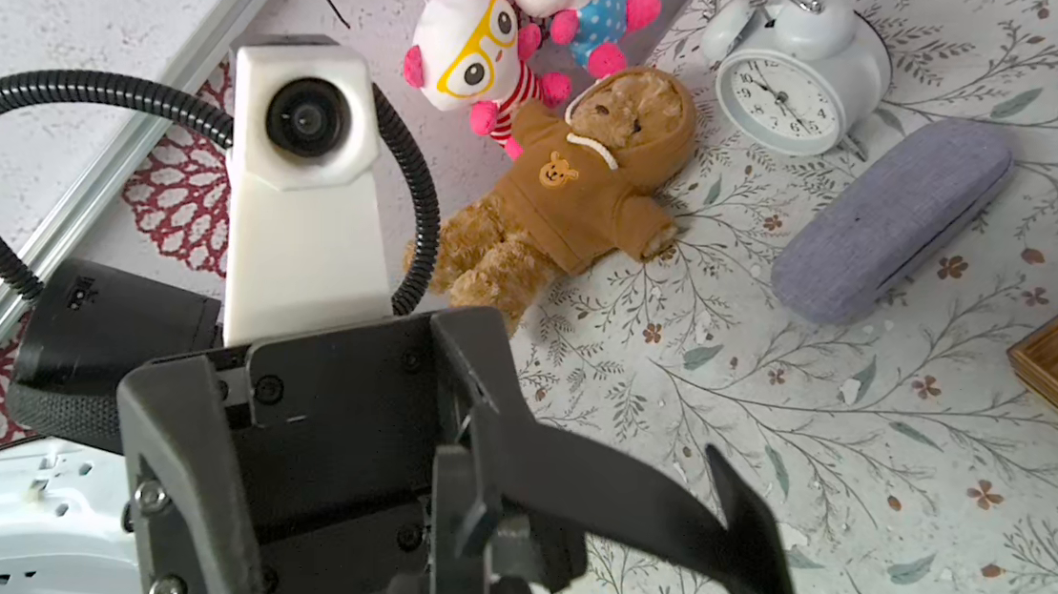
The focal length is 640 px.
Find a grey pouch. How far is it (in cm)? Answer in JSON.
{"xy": [928, 186], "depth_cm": 40.5}
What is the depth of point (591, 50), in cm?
71.3
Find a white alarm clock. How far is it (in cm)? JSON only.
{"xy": [801, 59], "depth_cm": 44.2}
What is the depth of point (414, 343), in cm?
17.3
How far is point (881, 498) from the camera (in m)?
0.365
